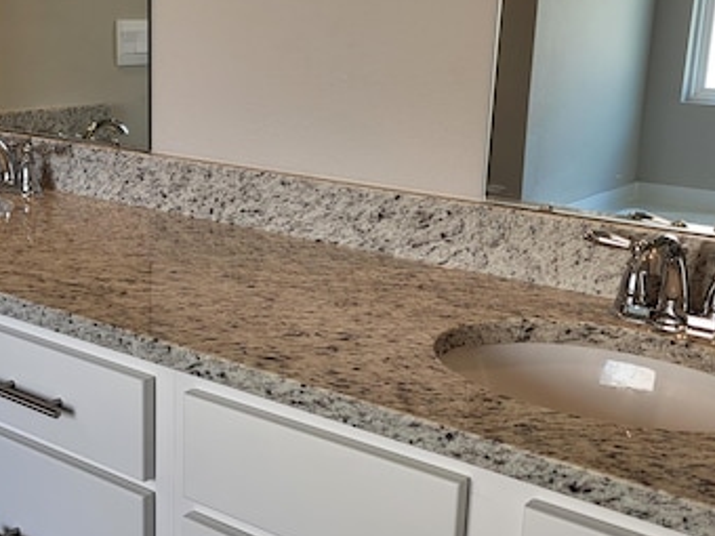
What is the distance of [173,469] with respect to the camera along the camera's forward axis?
1.20 metres

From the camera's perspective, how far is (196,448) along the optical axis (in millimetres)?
1171

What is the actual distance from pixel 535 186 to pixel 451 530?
626 millimetres

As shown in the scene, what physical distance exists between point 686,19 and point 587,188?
0.80ft

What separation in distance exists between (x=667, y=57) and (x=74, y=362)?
2.74 feet

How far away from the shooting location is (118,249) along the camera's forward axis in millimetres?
1570

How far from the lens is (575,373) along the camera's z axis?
1.31 m

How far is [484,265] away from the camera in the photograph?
5.01 ft

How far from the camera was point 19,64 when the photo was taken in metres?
2.10

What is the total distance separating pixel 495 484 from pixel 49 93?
4.69ft

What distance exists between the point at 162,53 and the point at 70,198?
347mm

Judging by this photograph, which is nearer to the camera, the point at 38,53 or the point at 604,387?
the point at 604,387

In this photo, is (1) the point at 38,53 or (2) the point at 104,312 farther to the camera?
(1) the point at 38,53

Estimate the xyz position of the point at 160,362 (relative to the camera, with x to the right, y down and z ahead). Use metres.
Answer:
(-0.22, 0.11, 1.16)

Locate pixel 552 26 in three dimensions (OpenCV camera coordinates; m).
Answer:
(0.26, -0.33, 1.44)

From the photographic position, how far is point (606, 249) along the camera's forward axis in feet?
4.66

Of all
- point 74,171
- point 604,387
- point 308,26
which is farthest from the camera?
point 74,171

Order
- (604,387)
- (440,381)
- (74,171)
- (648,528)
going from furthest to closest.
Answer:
1. (74,171)
2. (604,387)
3. (440,381)
4. (648,528)

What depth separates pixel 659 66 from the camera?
136 centimetres

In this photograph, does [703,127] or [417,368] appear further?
[703,127]

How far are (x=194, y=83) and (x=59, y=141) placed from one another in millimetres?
370

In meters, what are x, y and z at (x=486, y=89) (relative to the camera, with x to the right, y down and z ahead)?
(0.18, -0.25, 1.50)

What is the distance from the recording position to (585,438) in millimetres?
955
